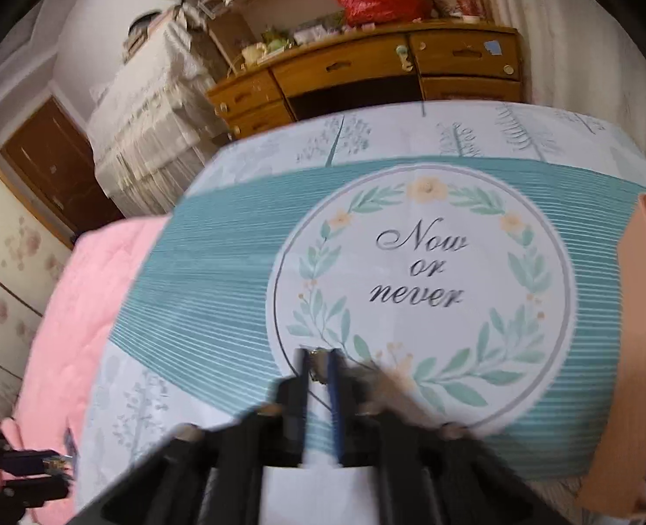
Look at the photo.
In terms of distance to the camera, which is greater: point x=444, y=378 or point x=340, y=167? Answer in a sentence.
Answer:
I think point x=340, y=167.
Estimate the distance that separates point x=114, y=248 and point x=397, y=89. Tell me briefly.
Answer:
Straight line: 115.1 cm.
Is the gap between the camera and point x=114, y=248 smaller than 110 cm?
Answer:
yes
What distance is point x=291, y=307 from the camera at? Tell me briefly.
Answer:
Somewhere near 17.0 cm.
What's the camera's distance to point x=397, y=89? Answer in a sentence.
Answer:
It's roughly 75.8 cm from the lens.
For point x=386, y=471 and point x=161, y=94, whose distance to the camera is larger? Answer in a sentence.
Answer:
Point x=161, y=94, it's more distant.
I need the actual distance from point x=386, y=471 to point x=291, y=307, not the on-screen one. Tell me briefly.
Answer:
About 12.7 cm apart.
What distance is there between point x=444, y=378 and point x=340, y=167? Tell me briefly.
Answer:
~20.2 cm
